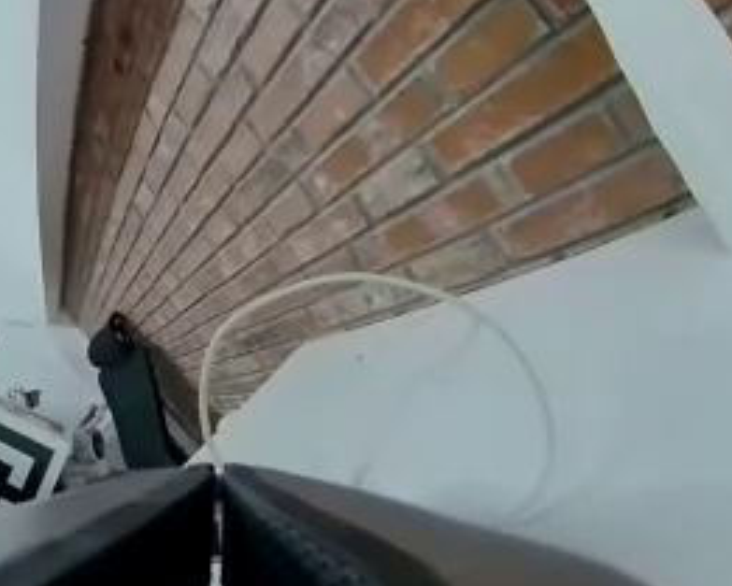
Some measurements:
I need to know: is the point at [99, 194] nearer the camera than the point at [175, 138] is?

no

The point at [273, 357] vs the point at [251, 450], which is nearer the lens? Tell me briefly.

The point at [251, 450] is nearer the lens.

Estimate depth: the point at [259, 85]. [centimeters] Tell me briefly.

The camera is 50.4cm from the point at [259, 85].

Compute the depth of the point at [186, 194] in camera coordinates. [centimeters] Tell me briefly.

Roughly 74.2cm from the viewpoint.

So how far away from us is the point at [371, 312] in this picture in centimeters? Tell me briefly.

The depth is 67.0cm.

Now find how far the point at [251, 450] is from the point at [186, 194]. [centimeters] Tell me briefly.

About 49.1cm apart.

